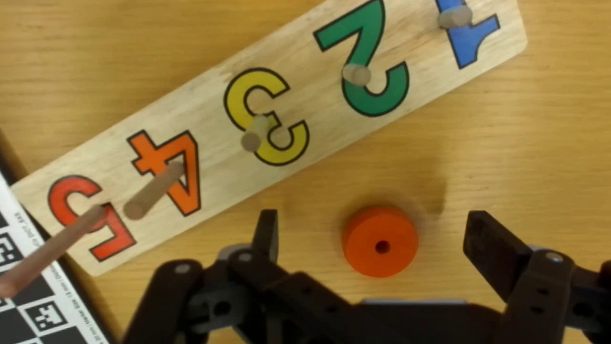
How far is the spot at pixel (312,89) away from the orange disc at pixel (380,233)?
[A] 2 in [B] 3 in
[B]
How far back from the lens is the spot at pixel (108,58)?
[A] 3 in [B] 6 in
[B]
ok so the orange disc at pixel (380,233) and the numbered pegboard at pixel (296,102), which one is further away from the camera in this shot
[A] the orange disc [B] the numbered pegboard
[A]
What's the depth to the spot at pixel (312,89)?
[A] 11 in [B] 5 in
[B]
Report the depth value at the spot at pixel (538,177).
[A] 7 in [B] 9 in
[A]
Tell me how far into the scene the spot at pixel (103,84) sits, measured from the camera.
[A] 6 in [B] 3 in [C] 11 in
[A]
Work out how far the numbered pegboard at pixel (296,102) is from the spot at pixel (108,58).
[A] 5 in [B] 3 in
[B]
